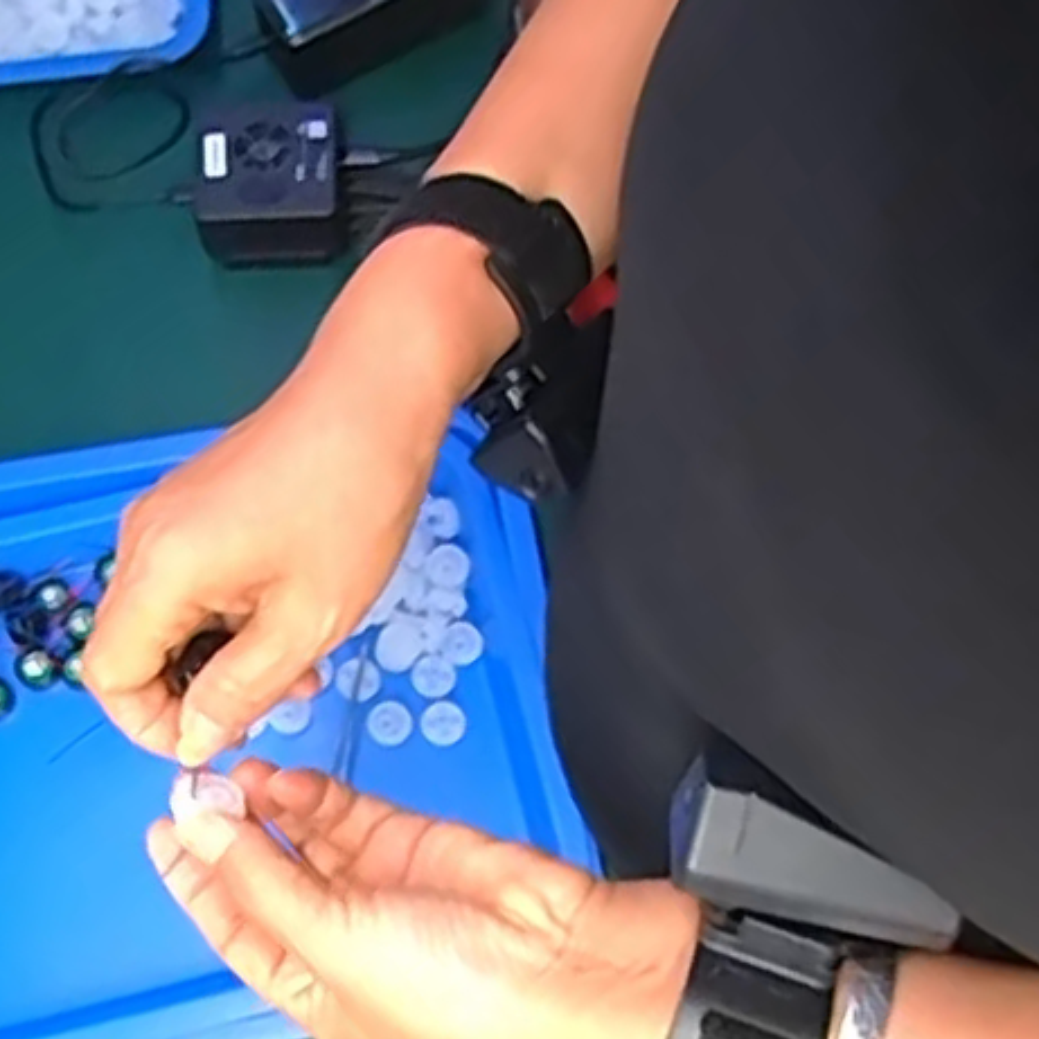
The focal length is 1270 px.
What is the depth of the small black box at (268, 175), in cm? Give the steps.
Edge pixels: (269, 102), (268, 266)
Physical size ≈ 9.0 cm
Apparent size = sqrt((269 - 268)^2 + (266 - 102)^2) = 164 px
Depth = focal length * physical size / apparent size = 1270 * 9.0 / 164 = 69.7 cm
